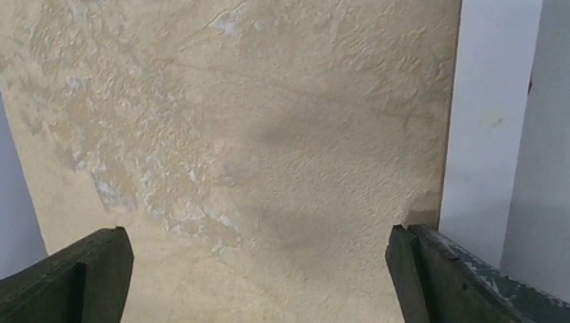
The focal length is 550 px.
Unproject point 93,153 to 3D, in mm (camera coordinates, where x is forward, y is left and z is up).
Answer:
(215, 75, 3)

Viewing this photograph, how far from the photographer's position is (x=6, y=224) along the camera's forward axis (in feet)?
0.952

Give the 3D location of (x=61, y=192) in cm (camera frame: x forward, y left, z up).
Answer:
(23.6, 9.6, -1.3)

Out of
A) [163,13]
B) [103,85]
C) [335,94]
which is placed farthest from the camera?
[103,85]

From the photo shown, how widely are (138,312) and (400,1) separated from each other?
0.569ft

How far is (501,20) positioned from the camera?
116 millimetres

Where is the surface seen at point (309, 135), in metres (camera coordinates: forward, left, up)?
(0.158, -0.007, 0.008)

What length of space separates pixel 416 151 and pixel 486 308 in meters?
0.058

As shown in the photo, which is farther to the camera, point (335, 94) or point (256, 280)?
point (256, 280)

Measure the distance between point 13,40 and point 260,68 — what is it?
119 mm

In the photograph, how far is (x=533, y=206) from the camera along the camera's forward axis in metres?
0.128

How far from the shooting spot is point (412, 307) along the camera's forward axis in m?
0.148

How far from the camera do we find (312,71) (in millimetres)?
150

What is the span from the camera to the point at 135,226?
217mm

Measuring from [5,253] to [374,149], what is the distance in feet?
0.763

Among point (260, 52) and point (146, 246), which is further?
point (146, 246)

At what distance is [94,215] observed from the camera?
0.229m

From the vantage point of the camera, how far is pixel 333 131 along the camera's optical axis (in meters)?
0.153

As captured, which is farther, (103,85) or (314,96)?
(103,85)

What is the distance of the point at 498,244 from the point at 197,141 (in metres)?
0.098

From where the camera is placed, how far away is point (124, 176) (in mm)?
209

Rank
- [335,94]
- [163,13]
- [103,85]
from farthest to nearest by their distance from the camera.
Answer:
[103,85]
[163,13]
[335,94]

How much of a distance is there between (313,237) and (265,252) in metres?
0.022
